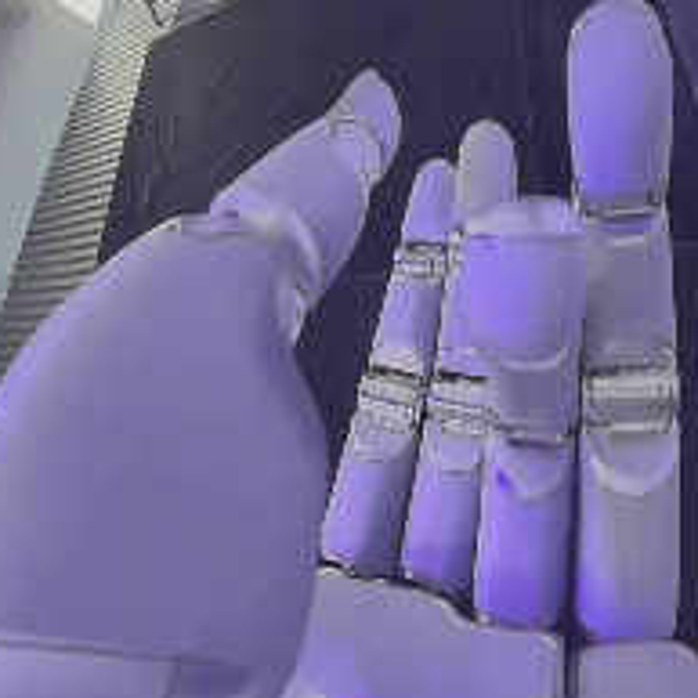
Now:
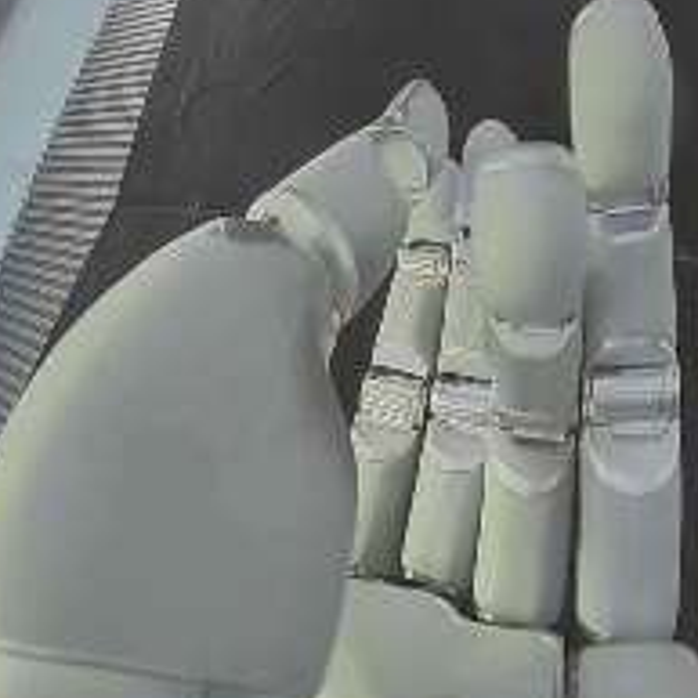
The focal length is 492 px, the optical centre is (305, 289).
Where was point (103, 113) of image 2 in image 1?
[70, 218]
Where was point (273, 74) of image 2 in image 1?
[230, 154]
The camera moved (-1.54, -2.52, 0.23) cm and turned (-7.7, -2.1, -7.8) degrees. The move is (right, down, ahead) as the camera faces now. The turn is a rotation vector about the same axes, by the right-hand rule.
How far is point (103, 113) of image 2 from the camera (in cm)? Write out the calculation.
In image 1: (70, 218)
Lens distortion: too large to triangulate
Estimated depth ≈ 140.2 cm
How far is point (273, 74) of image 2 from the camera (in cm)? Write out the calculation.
In image 1: (230, 154)
Lens distortion: too large to triangulate
Estimated depth ≈ 106.2 cm
